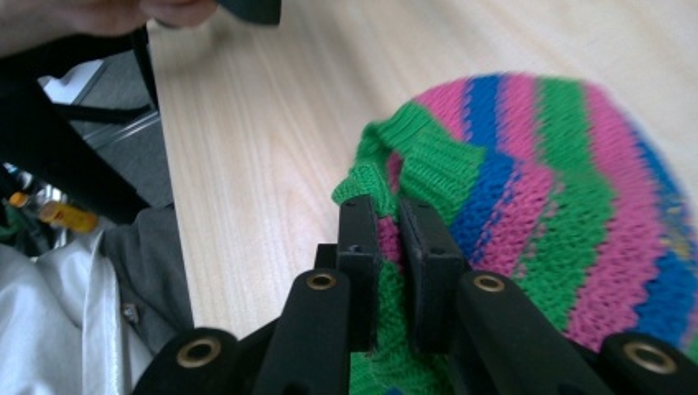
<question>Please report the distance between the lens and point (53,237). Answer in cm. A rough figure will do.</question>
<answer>116</answer>
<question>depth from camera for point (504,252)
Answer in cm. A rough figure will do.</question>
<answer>9</answer>
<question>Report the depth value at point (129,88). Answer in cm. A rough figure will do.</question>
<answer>131</answer>
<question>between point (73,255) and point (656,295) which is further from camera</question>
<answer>point (73,255)</answer>
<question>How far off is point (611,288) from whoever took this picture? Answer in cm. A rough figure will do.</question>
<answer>8</answer>
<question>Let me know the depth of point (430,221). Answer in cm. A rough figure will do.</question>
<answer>9</answer>
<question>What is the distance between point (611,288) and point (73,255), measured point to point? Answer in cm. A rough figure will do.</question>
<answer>39</answer>
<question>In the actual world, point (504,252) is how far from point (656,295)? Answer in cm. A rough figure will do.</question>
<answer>3</answer>
